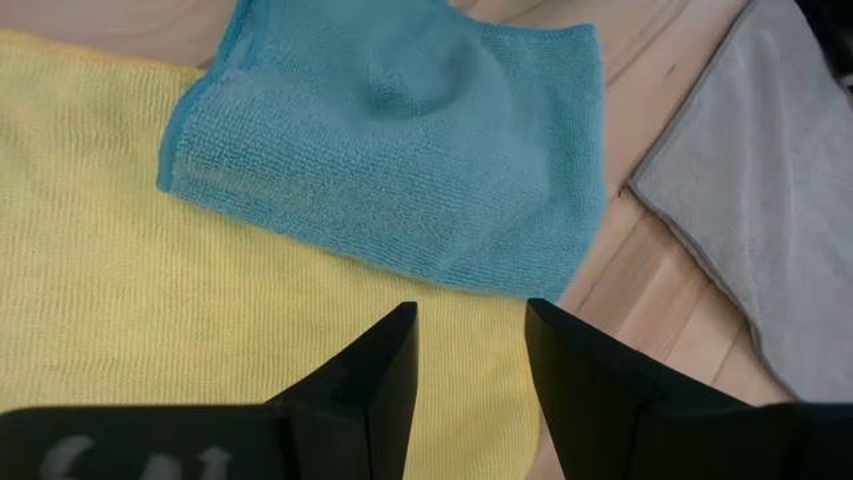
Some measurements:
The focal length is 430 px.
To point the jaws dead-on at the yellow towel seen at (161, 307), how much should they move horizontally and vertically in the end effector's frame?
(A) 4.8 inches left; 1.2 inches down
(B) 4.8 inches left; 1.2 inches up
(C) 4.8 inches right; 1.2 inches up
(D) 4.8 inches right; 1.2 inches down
A
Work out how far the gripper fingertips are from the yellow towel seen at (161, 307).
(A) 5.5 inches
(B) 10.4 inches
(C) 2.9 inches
A
